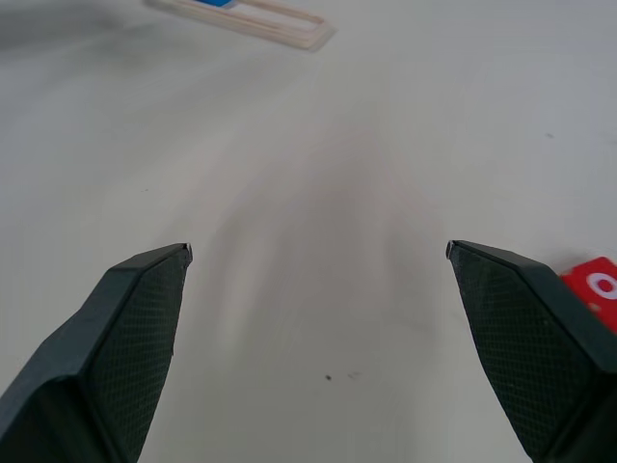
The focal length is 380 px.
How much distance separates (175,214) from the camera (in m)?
0.174

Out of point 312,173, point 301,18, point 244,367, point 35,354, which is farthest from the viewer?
point 301,18

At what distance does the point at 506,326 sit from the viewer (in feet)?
0.249

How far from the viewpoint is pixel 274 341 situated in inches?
5.48

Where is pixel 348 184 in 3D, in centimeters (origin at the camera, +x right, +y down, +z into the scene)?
(2.3, -2.4, 19.5)

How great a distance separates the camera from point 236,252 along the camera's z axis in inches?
6.47

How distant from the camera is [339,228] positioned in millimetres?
177

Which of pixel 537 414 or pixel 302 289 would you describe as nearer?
pixel 537 414

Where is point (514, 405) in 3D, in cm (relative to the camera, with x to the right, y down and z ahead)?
(4.1, 3.4, 7.3)

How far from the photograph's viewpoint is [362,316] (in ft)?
0.477

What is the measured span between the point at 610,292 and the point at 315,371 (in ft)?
0.390

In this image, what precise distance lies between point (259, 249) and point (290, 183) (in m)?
0.044

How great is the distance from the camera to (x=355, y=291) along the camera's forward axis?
0.154 metres

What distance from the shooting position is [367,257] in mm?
166

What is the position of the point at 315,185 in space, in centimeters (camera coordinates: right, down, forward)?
(0.6, -2.3, 19.3)

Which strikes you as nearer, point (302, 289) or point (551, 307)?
point (551, 307)

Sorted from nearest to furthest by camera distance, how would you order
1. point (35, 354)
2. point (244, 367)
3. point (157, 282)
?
point (35, 354) < point (157, 282) < point (244, 367)

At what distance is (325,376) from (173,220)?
3.78 inches

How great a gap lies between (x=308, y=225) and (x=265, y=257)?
0.086 feet

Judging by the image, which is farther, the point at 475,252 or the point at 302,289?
the point at 302,289

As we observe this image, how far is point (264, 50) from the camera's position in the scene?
0.917ft

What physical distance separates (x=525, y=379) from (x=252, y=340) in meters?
0.093

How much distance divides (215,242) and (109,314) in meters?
0.105
